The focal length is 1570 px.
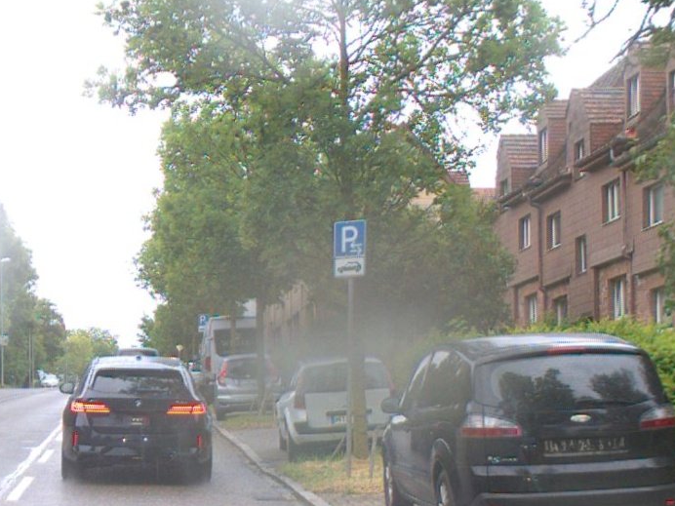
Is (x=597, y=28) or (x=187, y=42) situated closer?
(x=597, y=28)

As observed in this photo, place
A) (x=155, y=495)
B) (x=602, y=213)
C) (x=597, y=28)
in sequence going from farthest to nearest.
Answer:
1. (x=602, y=213)
2. (x=155, y=495)
3. (x=597, y=28)

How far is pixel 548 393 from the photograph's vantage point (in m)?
12.0

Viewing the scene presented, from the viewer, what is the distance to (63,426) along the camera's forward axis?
18349 mm

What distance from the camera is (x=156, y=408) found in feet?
60.7

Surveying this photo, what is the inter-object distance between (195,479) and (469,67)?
6.18 metres

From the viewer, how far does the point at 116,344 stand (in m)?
18.5

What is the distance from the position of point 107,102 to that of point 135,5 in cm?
148

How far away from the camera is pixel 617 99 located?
4945 cm

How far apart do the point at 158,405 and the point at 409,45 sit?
701 centimetres

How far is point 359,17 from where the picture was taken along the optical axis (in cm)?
2205

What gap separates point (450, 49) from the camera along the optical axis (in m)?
22.4

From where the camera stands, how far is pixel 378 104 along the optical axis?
63.9ft

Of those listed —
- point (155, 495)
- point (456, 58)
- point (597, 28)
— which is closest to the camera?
point (597, 28)

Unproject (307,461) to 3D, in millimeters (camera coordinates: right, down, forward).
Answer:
(-397, 2704, 21435)

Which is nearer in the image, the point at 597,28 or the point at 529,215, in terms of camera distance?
the point at 597,28

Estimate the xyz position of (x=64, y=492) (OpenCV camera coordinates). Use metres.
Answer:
(-3.12, 2.63, 17.84)

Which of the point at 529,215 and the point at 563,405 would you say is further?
the point at 529,215

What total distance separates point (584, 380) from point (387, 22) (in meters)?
8.06

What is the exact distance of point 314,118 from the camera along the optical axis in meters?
19.7

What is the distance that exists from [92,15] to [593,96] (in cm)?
3113

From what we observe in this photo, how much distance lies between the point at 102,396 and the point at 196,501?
237 cm

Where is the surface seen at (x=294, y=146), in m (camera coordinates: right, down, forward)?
(-0.58, -1.34, 20.91)
